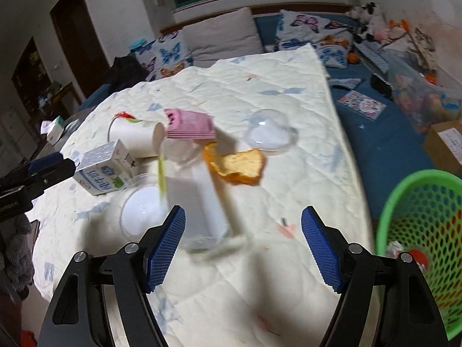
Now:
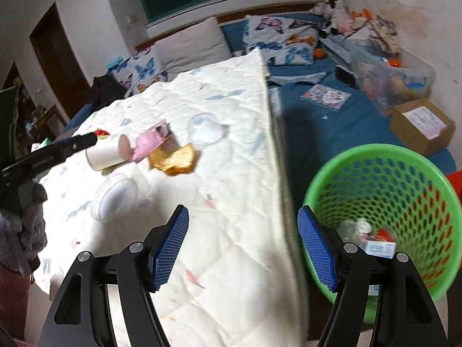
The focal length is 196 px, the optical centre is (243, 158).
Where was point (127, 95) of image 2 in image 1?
[148, 79]
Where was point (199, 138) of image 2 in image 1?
[259, 140]
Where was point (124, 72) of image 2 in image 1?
[147, 55]
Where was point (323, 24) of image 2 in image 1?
[358, 29]
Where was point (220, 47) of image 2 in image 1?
[251, 38]
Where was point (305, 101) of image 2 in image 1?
[342, 107]
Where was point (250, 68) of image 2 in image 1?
[306, 65]
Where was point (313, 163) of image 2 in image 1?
hidden
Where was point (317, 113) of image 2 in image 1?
[354, 121]
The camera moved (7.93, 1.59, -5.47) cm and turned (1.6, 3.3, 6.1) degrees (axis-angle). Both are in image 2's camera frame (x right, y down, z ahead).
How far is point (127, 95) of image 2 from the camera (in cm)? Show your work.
In image 1: (148, 79)
Lens distortion: too large to triangulate
Depth ≈ 154.5 cm
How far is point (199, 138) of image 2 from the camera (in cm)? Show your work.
In image 1: (259, 140)
Lens distortion: small
With the camera's turn undone = (259, 140) rotated by (-1.6, -3.3, -6.1) degrees = (246, 145)
Disparity in x = 246 - 199 = 47 px
Pixels from centre = 246 - 243 = 3 px
Depth = (focal length · move right - pixels from centre · move ahead) / disparity = (196 · 7.93 - 3 · (-5.47)) / 47 = (1554.28 - (-16.41)) / 47 = 1570.69 / 47 = 33.4 cm
